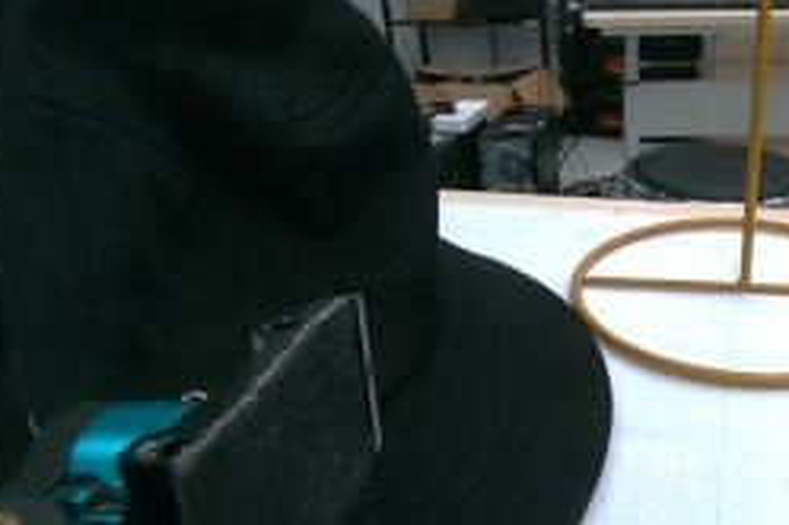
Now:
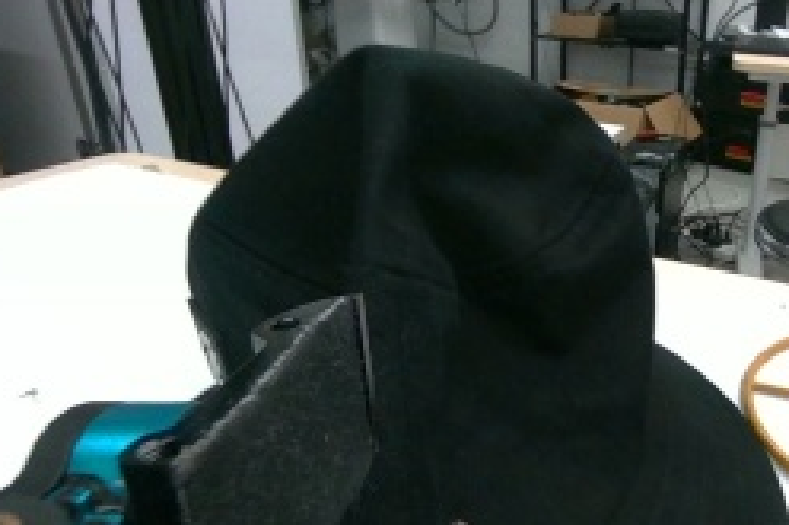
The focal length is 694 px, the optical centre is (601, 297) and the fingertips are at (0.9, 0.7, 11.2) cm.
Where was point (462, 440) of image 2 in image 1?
[204, 316]
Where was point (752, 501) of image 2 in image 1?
[571, 372]
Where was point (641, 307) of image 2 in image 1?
[419, 181]
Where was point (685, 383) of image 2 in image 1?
[494, 274]
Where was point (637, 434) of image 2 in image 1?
[429, 311]
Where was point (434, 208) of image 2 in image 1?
[141, 75]
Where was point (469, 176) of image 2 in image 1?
[187, 48]
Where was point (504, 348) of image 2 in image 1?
[259, 231]
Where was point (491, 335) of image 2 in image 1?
[241, 217]
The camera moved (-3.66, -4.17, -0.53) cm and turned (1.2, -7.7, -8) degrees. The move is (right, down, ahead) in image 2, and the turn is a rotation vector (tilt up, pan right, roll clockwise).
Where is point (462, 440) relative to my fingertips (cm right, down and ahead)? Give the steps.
Match in image 1: (204, 316)
Lens distortion: small
Without the rotation = (204, 316) rotated by (-1.2, 7.7, 8) degrees = (319, 283)
Shift in y = 283 − 440 = -157 px
Pixels from centre = 283 − 297 = -14 px
Depth = (focal length × move down − pixels from centre × move ahead) / shift = (694 × (-4.17) − (-14) × (-0.53)) / (-157) = (-2893.98 − 7.42) / (-157) = -2901.4 / (-157) = 18.5 cm
Right of the camera = (x − centre x) × depth / focal length = (462 − 601) × 18.5 / 694 = -3.7 cm
Down from the camera = (y − centre y) × depth / focal length = (440 − 297) × 18.5 / 694 = 3.8 cm
From the fingertips = (right, down, depth) − fingertips = (-3.7, 3.8, 18.5) − (0.9, 0.7, 11.2) = (-4.6, 3.1, 7.3) cm
If I closed now, would that point be between the fingertips? no
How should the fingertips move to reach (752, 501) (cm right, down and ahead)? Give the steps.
Match in image 1: (571, 372)
Lens distortion: small
Without the rotation = (571, 372) rotated by (-1.2, 7.7, 8) degrees = (653, 388)
Shift in y = 388 − 501 = -113 px
Pixels from centre = 388 − 297 = 91 px
Depth = (focal length × move down − pixels from centre × move ahead) / shift = (694 × (-4.17) − 91 × (-0.53)) / (-113) = (-2893.98 − (-48.23)) / (-113) = -2845.75 / (-113) = 25.2 cm
Right of the camera = (x − centre x) × depth / focal length = (752 − 601) × 25.2 / 694 = 5.5 cm
Down from the camera = (y − centre y) × depth / focal length = (501 − 297) × 25.2 / 694 = 7.4 cm
From the fingertips = (right, down, depth) − fingertips = (5.5, 7.4, 25.2) − (0.9, 0.7, 11.2) = (4.6, 6.7, 14.0) cm
If I closed now, would that point be between the fingertips? no
